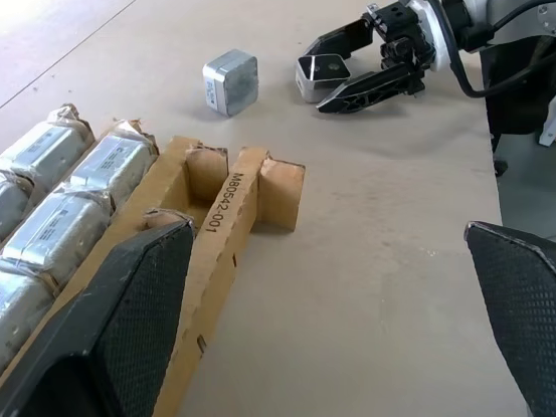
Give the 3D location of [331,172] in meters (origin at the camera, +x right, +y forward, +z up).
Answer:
(0.037, 0.276, 0.025)

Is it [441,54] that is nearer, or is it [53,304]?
[53,304]

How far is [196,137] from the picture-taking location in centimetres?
30.5

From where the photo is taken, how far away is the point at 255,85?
0.324 metres

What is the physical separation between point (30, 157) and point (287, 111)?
183mm

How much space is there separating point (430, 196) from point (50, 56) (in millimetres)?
365

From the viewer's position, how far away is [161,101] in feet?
1.097

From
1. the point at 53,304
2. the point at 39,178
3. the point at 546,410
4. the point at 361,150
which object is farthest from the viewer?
the point at 361,150

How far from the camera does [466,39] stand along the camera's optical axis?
309 millimetres

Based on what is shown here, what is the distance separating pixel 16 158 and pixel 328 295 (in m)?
0.184

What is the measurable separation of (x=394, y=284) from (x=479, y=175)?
119mm

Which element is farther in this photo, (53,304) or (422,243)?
(422,243)

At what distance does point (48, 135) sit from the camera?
0.232 metres

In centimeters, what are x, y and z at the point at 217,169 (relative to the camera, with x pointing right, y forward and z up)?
(-3.4, 23.0, 2.3)

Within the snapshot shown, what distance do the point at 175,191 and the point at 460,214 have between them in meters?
0.179

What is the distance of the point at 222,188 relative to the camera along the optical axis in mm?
219

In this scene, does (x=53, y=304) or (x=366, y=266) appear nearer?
(x=53, y=304)

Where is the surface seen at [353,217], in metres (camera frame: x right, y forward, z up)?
(0.048, 0.249, -0.006)

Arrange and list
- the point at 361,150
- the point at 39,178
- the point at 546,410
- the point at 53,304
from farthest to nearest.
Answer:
1. the point at 361,150
2. the point at 39,178
3. the point at 53,304
4. the point at 546,410

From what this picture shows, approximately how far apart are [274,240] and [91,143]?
0.127 meters

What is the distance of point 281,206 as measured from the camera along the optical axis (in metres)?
0.234

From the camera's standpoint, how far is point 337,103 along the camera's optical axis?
0.311 metres

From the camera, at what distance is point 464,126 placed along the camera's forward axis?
30.8 centimetres
